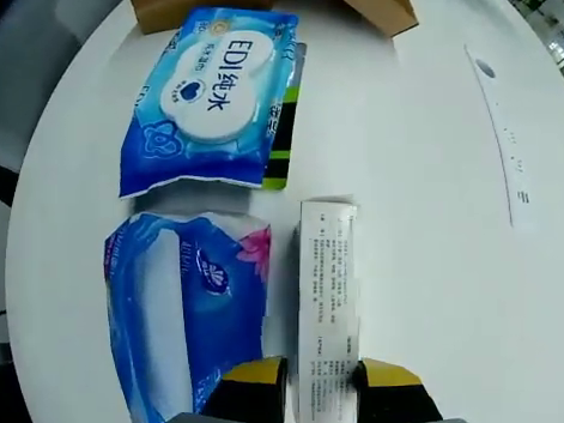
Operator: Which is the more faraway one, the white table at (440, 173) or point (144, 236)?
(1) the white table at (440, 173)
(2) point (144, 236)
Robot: (1)
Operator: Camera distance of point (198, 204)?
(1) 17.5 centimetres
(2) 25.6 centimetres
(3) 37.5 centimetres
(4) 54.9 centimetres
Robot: (1)
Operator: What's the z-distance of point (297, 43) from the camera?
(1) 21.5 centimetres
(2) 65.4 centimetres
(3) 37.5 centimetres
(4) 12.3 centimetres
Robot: (1)
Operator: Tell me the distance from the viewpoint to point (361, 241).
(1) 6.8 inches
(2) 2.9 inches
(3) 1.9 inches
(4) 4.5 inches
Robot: (1)
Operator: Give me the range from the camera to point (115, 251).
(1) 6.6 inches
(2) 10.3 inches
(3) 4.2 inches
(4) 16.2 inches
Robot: (3)
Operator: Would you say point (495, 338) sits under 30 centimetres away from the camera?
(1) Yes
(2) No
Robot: (1)
